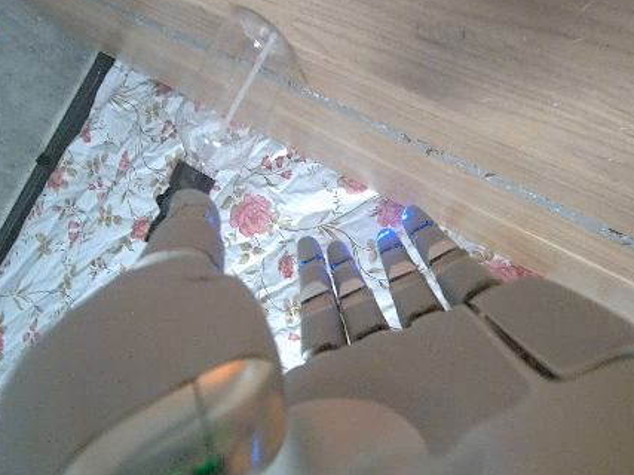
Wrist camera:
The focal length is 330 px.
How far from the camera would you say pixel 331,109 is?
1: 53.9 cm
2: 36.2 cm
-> 2
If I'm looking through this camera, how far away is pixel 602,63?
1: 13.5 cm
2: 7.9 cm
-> 1
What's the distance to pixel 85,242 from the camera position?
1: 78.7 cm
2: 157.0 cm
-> 1
